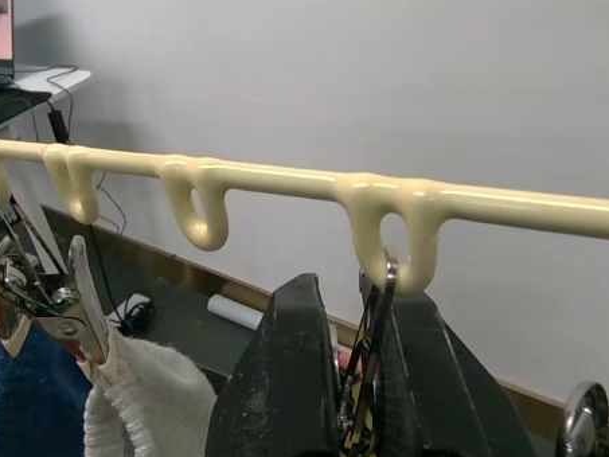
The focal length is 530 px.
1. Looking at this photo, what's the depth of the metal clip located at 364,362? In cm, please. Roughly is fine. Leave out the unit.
8
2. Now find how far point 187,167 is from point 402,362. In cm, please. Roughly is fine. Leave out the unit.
4
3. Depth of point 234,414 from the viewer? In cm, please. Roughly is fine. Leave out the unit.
6
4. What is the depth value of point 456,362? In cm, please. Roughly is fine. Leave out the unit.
7
